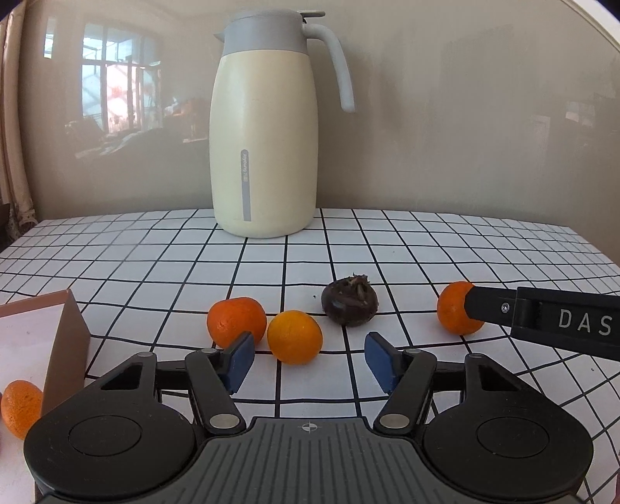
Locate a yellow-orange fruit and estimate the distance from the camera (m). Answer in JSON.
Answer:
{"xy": [294, 336], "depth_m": 0.173}

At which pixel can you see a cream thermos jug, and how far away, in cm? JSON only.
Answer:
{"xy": [263, 155], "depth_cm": 28.7}

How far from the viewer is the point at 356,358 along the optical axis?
19.1cm

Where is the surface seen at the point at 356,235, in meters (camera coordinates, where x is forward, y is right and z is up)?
(0.357, 0.058, 0.041)

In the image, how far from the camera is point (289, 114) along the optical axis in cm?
27.9

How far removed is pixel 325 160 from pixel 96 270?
355mm

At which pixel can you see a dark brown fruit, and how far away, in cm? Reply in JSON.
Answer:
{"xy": [349, 302], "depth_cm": 21.0}

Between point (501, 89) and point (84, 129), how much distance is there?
752 mm

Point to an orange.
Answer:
(21, 406)

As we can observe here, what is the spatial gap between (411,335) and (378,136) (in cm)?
32.5

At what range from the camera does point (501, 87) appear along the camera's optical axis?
0.351 metres

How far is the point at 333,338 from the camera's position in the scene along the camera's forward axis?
8.15 inches

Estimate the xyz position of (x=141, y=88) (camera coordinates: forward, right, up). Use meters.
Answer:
(0.348, -0.277, 0.293)

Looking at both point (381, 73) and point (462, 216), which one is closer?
point (381, 73)

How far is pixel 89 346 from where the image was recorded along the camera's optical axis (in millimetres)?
177

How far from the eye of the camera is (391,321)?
22.3 centimetres

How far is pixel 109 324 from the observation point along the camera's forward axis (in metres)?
0.201

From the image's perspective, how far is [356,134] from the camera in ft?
1.336

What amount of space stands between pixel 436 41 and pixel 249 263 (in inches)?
17.43

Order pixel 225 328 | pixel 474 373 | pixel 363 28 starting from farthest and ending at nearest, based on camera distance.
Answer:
pixel 363 28
pixel 225 328
pixel 474 373

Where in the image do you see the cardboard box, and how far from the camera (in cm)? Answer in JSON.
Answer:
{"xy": [66, 337], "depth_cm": 13.6}

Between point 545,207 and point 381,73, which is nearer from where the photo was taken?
point 381,73
